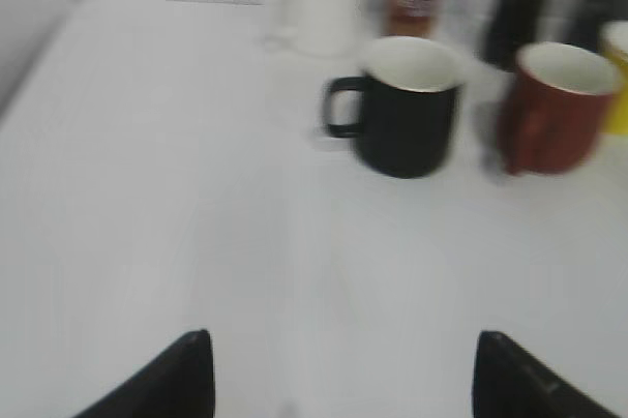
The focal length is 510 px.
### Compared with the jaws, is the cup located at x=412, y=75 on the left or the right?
Right

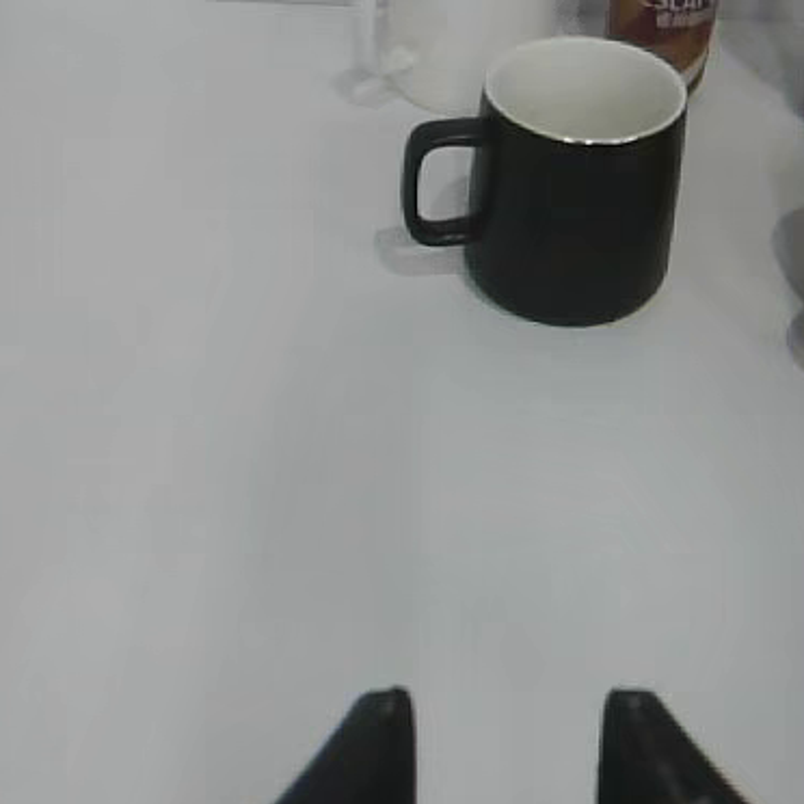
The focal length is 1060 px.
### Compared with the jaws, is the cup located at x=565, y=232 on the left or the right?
Right

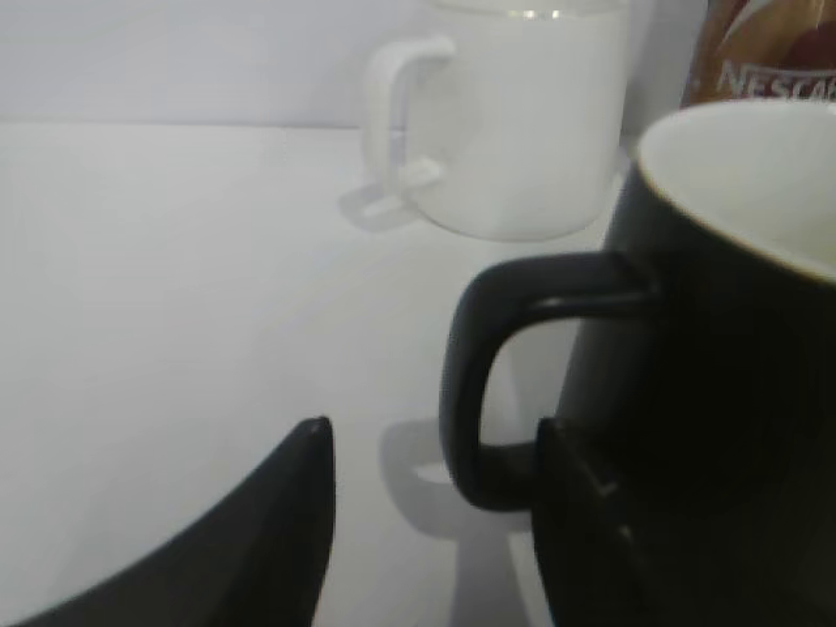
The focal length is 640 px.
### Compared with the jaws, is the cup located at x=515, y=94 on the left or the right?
Right

